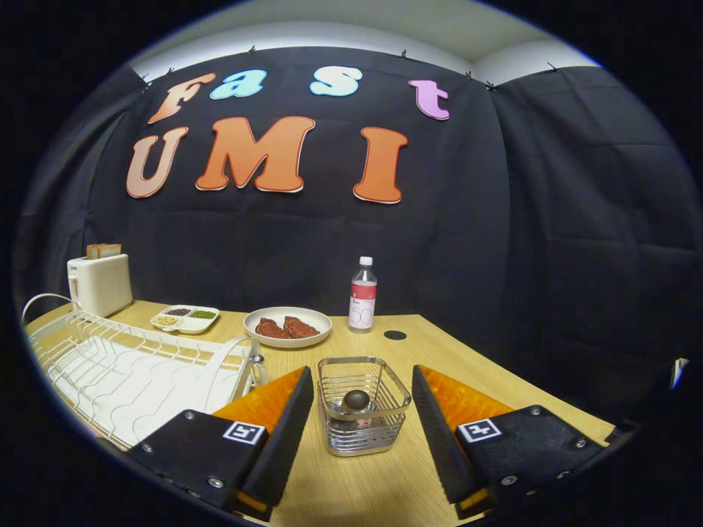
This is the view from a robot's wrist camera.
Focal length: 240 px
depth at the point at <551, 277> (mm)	617
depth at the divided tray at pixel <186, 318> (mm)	457
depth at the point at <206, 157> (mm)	606
